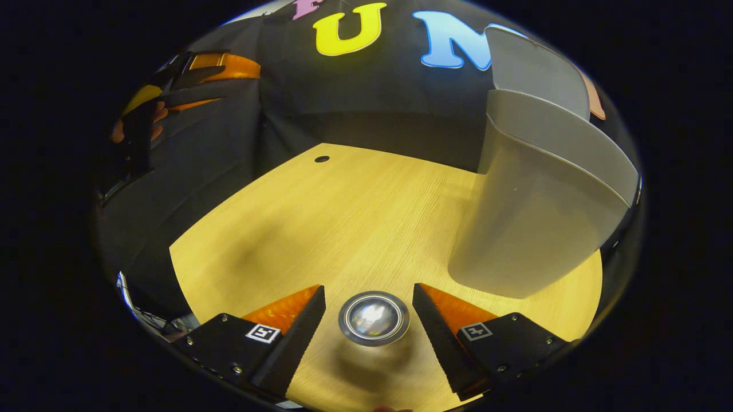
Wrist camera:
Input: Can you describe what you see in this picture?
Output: Through a round fisheye view, I see my two gripper fingers on either side of a round, shiny silver object over a wooden table, with a tall grey bin to the right and colourful letters on a dark backdrop behind.
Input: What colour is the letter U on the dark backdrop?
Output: The letter U is yellow.
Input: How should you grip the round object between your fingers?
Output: I should close my fingers evenly on its opposite sides and hold it gently but firmly, as its shiny surface may be slippery.
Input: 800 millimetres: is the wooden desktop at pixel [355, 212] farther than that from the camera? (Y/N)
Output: N
